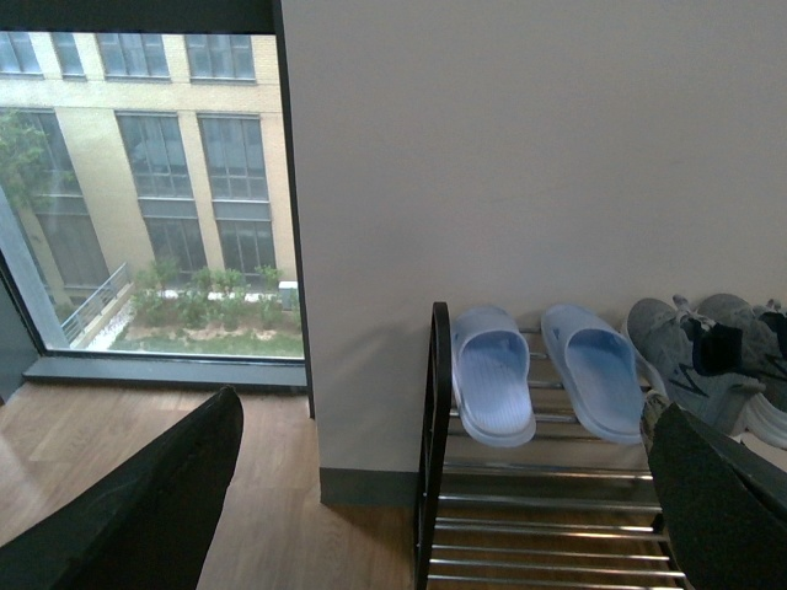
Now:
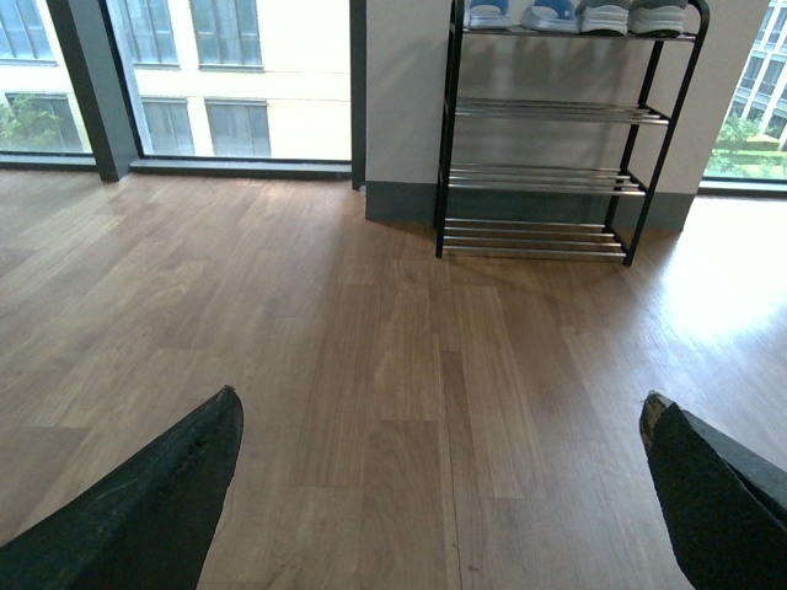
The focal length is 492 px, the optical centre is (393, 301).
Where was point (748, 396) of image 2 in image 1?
hidden
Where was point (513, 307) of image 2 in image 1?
hidden
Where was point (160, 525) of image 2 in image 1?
on the gripper
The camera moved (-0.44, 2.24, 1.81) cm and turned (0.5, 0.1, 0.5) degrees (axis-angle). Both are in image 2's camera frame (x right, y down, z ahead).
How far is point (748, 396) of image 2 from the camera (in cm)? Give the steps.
Same point in image 1: hidden, so can't triangulate
Depth: about 82.6 cm
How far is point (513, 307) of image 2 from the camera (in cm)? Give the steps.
Same point in image 1: hidden, so can't triangulate
Depth: about 103.3 cm
